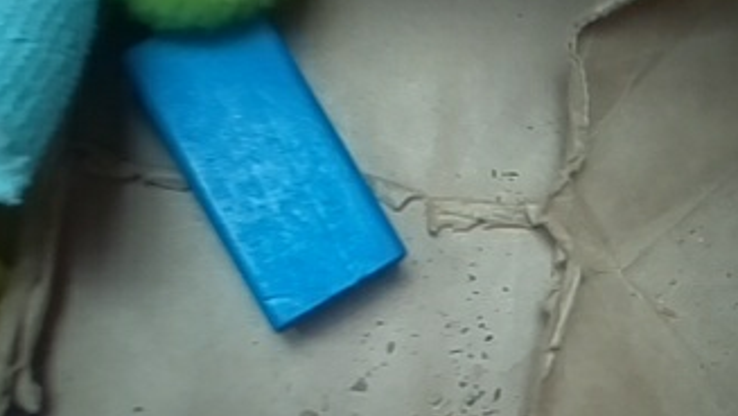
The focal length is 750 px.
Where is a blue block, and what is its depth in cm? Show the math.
Location: (294, 211)
Opposite edges: (191, 35), (341, 292)
Size in pixels = sqrt((341 - 191)^2 + (292 - 35)^2) = 298 px
Real size: about 5.8 cm
Distance from the camera = focal length * real size / size in pixels = 750 * 5.8 / 298 = 14.6 cm
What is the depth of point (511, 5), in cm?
16.3
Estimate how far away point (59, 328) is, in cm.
15.4
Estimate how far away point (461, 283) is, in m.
0.160
